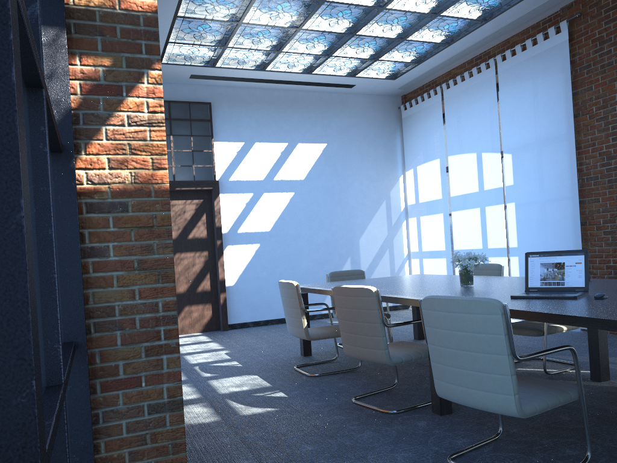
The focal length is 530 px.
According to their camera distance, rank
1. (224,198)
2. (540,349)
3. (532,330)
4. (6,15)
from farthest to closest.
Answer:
(224,198)
(540,349)
(532,330)
(6,15)

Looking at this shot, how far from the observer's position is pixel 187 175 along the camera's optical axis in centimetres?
849

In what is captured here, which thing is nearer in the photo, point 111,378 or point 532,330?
point 111,378

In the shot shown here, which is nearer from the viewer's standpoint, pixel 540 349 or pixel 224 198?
pixel 540 349

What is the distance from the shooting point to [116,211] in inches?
94.4

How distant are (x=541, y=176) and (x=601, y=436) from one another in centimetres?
456

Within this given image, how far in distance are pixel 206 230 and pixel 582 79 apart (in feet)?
18.7

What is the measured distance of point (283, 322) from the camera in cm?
908

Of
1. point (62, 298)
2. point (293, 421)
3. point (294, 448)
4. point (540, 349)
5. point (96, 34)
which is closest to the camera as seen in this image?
point (62, 298)

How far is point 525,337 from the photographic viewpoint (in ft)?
20.9

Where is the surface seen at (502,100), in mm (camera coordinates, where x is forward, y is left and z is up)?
(7525, -2739, 2139)

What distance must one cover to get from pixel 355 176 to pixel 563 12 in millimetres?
4143

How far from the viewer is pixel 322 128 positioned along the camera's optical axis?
944cm

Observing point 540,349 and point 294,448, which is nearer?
point 294,448

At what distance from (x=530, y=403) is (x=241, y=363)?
3882 millimetres

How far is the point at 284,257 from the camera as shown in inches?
359

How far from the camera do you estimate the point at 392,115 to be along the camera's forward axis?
32.7ft

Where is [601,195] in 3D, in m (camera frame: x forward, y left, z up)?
(6.26, -3.43, 0.67)

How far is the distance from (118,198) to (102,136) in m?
0.28

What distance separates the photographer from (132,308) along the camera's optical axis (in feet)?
7.91

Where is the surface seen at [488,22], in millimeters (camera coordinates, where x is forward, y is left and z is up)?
(6917, -2330, 2989)

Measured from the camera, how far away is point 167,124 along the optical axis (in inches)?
330

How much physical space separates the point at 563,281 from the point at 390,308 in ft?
21.3
